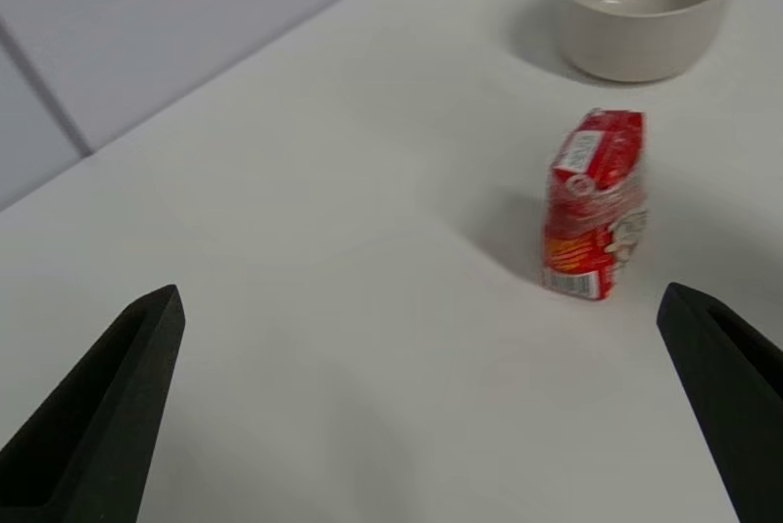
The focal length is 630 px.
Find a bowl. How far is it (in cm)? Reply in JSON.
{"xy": [643, 22], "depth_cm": 37.8}
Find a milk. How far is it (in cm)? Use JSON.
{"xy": [596, 205], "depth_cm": 28.5}
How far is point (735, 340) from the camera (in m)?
0.099
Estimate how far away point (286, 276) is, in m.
0.377
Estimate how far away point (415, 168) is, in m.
0.409
